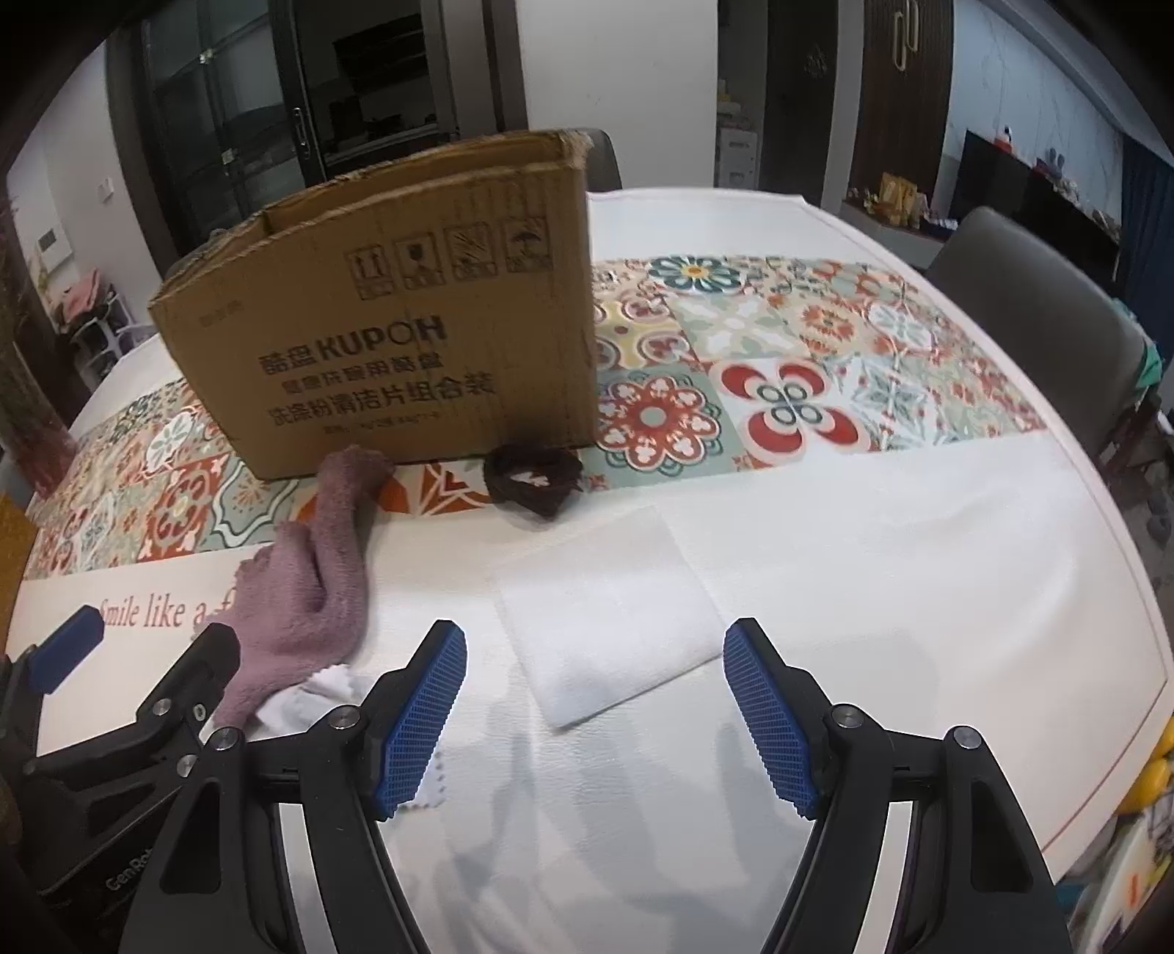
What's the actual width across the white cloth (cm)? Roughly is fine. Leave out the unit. 9
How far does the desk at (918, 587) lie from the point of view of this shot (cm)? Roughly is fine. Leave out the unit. 19
